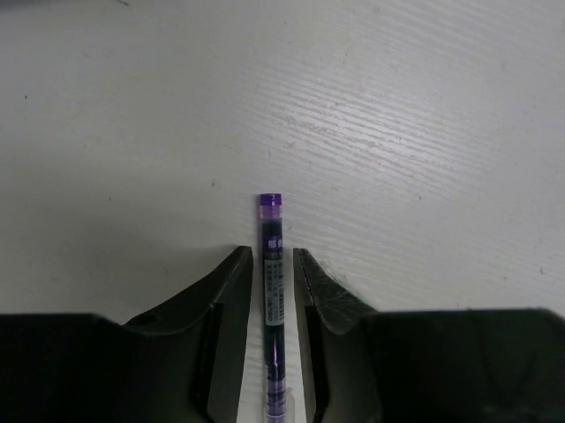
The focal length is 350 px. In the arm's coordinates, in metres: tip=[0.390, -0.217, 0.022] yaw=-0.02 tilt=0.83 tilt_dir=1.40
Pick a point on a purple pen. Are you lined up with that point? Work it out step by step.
Purple pen: pixel (272, 264)
Going straight down, the gripper lands at: (271, 253)
Gap right in the image ≈ 0.000 m
Gap up in the image ≈ -0.005 m
Image right, in the arm's axes = (cos(yaw), sin(yaw)) = (cos(-0.02), sin(-0.02)) = (1.000, -0.020)
Image up, in the arm's axes = (-sin(yaw), cos(yaw)) = (0.020, 1.000)
Move = gap right · image right + gap up · image up = 0.000 · (1.000, -0.020) + (-0.005) · (0.020, 1.000) = (0.000, -0.005) m
Goal = tip + move = (0.390, -0.217) + (0.000, -0.005) = (0.390, -0.222) m
Length of the move = √(0.000² + (-0.005)²) = 0.005 m
Lined up (within 0.02 m)? 0.005 < 0.02, so yes
